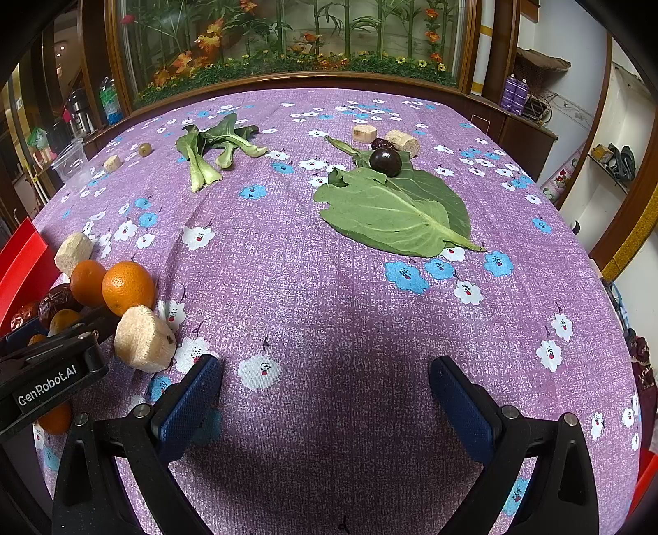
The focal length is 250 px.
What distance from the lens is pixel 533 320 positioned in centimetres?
12.3

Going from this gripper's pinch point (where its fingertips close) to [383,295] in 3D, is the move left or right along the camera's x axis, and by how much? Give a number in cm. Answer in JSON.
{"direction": "right", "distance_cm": 3.1}

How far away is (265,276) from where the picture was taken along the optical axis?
0.477 feet

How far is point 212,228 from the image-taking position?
169mm

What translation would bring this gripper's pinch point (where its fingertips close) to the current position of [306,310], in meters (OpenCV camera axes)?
(-0.011, -0.023, 0.003)

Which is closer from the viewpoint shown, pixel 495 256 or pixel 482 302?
pixel 482 302

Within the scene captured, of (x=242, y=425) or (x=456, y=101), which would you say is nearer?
(x=242, y=425)

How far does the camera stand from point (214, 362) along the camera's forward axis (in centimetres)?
10.3

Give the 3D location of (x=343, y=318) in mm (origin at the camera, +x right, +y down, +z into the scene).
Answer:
(9, 18, 129)

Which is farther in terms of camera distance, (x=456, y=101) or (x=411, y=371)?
(x=456, y=101)

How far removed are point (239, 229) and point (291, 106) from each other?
34.4 cm

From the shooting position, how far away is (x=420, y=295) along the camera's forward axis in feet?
0.448

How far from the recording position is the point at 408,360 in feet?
0.375

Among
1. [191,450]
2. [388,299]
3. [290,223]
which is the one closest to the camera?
[191,450]

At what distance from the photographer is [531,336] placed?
0.384 ft

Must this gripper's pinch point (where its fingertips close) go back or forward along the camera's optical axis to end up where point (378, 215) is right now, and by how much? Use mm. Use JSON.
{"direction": "forward", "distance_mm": 35}

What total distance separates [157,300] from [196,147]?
21.5 centimetres

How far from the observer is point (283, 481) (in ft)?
0.267

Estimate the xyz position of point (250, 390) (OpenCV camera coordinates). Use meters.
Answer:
(-0.035, 0.049, 0.106)

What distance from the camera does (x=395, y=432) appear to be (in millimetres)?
94

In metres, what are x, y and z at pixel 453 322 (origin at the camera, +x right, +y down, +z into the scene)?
(0.071, 0.021, 0.126)

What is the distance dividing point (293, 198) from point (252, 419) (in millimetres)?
156

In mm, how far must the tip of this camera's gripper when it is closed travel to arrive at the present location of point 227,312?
58

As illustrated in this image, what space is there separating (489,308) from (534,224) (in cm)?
13.4

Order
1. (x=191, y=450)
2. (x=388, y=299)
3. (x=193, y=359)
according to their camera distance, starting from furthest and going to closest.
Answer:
(x=388, y=299) > (x=193, y=359) > (x=191, y=450)

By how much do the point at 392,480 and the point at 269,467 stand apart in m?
0.053

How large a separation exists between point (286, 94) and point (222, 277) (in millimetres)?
485
